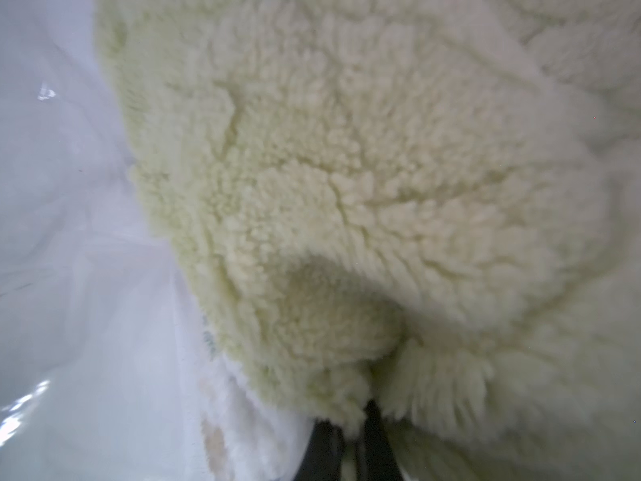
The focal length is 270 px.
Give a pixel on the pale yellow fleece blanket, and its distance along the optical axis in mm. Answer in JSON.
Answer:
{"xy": [373, 187], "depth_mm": 59}

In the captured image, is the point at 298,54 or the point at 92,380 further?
the point at 92,380

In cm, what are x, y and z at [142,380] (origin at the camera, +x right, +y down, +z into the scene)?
(-15.1, 11.2, 24.6)

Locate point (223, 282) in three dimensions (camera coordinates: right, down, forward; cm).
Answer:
(-2.5, 1.0, 7.4)

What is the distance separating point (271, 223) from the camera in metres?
0.065

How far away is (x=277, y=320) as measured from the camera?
0.071 metres

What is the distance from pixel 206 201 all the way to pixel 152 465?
27.4cm

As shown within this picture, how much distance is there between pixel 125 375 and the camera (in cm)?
24.9

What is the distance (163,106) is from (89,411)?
290 mm

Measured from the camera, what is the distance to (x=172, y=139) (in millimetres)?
80

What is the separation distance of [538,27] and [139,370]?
1.043ft

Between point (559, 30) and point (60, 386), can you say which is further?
point (60, 386)

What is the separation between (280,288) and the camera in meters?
0.071

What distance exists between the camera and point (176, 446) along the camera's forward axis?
0.780 feet

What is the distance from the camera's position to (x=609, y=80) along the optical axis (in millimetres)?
59

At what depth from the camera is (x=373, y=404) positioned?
0.076 metres

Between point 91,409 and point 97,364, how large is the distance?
0.118 feet
